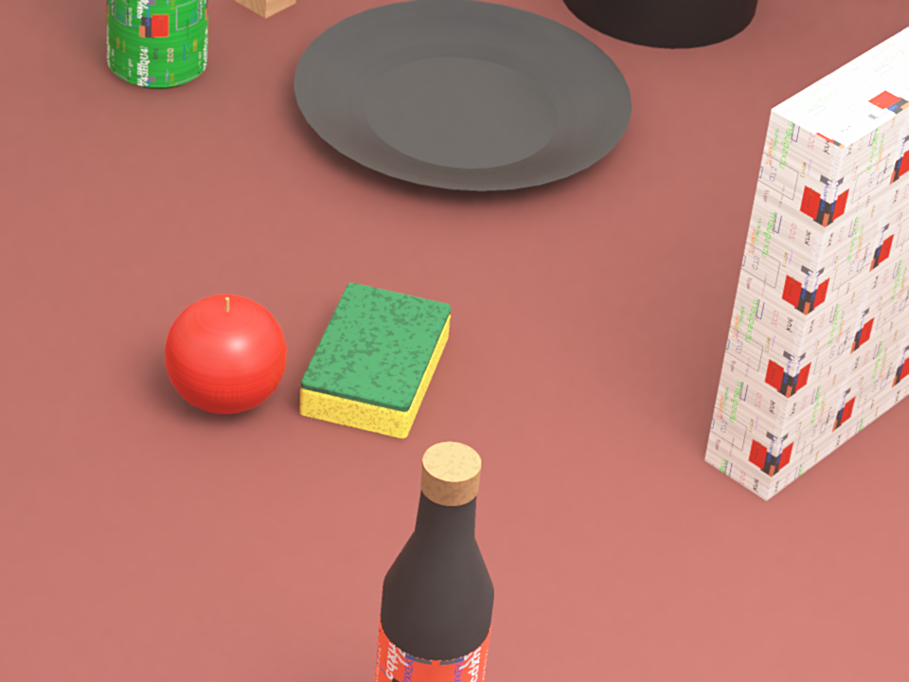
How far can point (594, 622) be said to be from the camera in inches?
60.62

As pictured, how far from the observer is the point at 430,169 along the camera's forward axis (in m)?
1.874

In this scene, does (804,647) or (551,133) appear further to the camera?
(551,133)

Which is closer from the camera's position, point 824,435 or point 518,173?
point 824,435

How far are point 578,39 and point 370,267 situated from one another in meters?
0.320

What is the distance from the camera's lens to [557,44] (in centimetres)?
200.0

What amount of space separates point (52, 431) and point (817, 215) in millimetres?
510

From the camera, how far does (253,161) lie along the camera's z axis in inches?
73.93

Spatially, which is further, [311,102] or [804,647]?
[311,102]

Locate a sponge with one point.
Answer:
(375, 360)

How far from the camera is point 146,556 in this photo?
1553mm

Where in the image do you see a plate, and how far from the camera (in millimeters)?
[462, 95], 1959 millimeters

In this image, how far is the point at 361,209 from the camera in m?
1.842

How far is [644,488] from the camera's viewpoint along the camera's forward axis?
1636 millimetres

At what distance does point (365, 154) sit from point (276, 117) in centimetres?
9.6

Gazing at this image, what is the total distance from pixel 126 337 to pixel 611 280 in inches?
13.65

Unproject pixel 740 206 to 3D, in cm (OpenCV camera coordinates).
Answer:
(21.2, -9.9, 188.2)

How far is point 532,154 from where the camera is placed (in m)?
1.905

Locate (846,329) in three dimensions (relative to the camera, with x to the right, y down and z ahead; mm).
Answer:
(247, -7, 1594)
